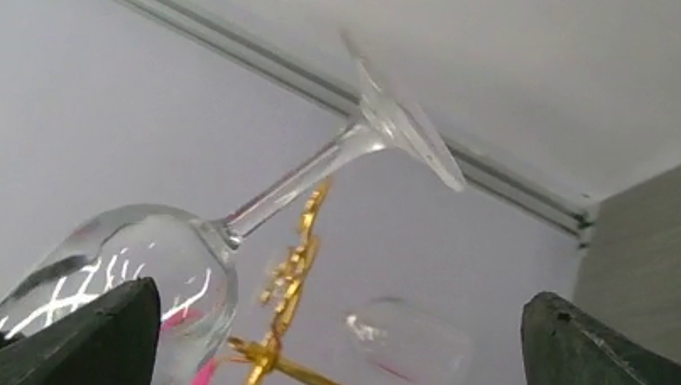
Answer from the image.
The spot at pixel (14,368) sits 0.10 meters from the camera.
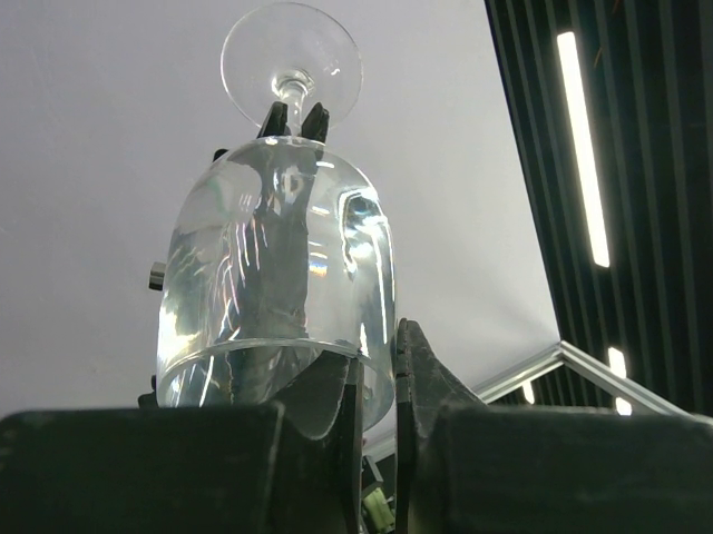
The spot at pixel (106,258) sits 0.71 meters from the camera.
